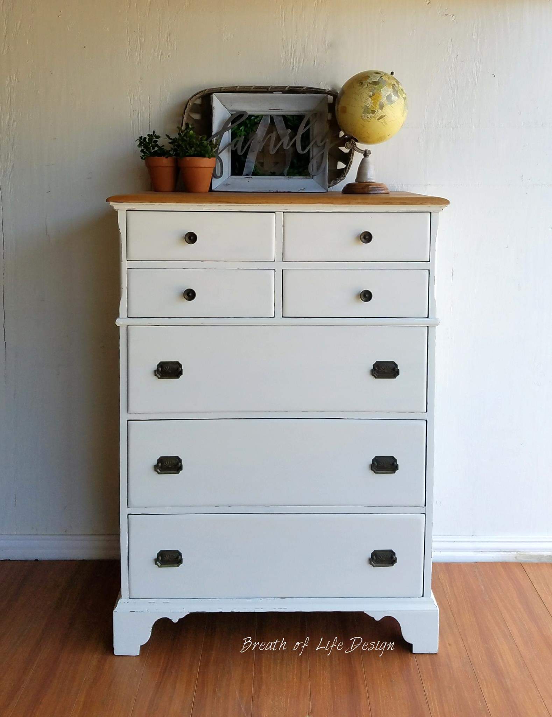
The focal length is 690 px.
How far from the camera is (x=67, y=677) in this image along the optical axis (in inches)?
76.0

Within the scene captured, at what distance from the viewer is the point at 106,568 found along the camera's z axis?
99.2 inches

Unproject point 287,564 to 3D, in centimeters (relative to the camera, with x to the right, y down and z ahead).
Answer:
(3, 61, 203)

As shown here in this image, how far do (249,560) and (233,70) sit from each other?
1.60 m

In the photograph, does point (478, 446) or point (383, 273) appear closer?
point (383, 273)

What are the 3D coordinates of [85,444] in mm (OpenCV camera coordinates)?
(-704, 318, 2547)

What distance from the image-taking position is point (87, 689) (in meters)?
1.88

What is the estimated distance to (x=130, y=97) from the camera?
7.71ft

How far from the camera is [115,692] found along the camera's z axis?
6.15ft

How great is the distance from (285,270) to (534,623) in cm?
139

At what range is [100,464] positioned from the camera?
8.39ft

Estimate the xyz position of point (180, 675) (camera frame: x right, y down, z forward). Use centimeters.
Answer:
(-27, 90, 196)

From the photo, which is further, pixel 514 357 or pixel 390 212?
pixel 514 357

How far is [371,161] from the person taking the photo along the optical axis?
2.31 m

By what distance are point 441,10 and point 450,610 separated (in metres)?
2.01

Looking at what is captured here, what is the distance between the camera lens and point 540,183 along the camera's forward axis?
7.93ft

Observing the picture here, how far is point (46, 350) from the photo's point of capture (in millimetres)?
2490

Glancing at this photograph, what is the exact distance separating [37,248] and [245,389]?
100 centimetres

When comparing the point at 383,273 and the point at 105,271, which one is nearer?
the point at 383,273

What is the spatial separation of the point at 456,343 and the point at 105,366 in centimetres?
128

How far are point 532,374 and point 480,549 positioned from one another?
0.69 meters
